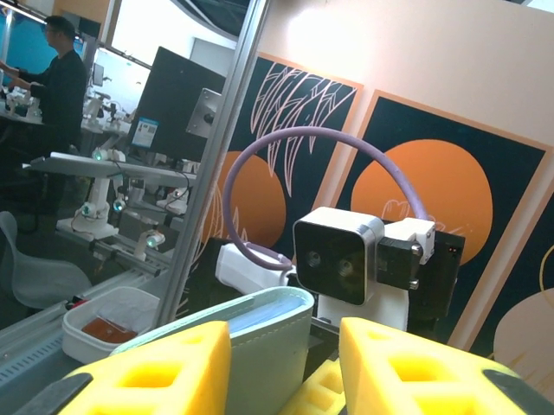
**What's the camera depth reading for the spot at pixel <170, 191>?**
Roughly 104.7 centimeters.

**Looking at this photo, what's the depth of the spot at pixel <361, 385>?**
Roughly 7.1 centimeters.

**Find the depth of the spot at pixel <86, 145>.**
Roughly 354.0 centimeters.

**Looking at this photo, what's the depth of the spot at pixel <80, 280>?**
Roughly 142.2 centimeters.

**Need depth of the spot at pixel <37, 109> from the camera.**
Roughly 295.7 centimeters.

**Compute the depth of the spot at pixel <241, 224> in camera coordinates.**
Roughly 74.0 centimeters.

